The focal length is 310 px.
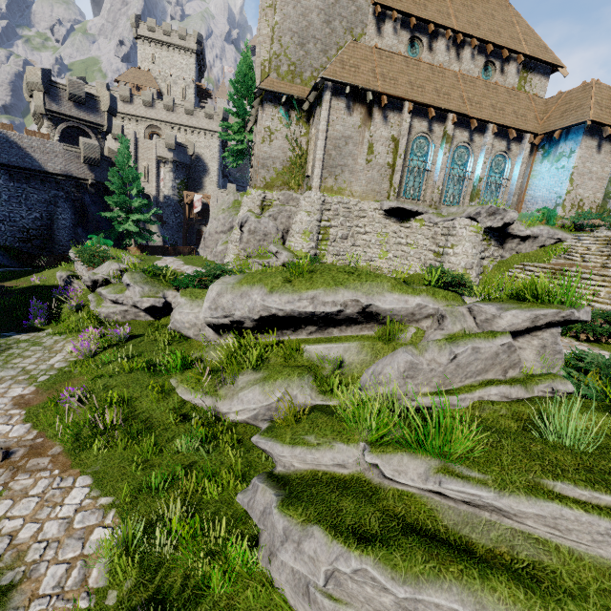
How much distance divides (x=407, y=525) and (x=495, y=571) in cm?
84

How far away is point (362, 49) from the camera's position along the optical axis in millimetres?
17859

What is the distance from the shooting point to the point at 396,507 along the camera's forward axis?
3.55m

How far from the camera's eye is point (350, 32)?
62.5ft

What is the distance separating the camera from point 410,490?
145 inches

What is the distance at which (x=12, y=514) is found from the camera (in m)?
4.74

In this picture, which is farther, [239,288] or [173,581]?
[239,288]

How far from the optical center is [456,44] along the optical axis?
20750mm

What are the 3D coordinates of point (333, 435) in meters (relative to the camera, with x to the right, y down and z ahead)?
(0.43, 1.99, 4.67)

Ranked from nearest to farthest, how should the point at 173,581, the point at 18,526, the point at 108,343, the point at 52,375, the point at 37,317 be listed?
the point at 173,581
the point at 18,526
the point at 52,375
the point at 108,343
the point at 37,317

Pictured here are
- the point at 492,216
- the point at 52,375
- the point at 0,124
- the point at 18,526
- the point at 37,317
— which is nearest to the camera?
the point at 18,526

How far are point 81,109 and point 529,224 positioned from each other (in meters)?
39.9

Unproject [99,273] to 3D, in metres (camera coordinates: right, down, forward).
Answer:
(-9.31, -1.45, 13.83)

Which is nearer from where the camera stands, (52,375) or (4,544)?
(4,544)

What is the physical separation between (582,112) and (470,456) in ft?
79.5

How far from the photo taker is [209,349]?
9750mm

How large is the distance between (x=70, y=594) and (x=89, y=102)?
4039 centimetres

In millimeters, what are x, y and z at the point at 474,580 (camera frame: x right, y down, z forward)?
(1443, 2345, 2602)

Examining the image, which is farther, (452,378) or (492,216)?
(492,216)

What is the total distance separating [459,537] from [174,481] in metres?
4.84

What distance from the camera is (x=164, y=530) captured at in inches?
188

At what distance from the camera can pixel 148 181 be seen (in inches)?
1802

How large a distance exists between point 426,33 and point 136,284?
78.3 ft
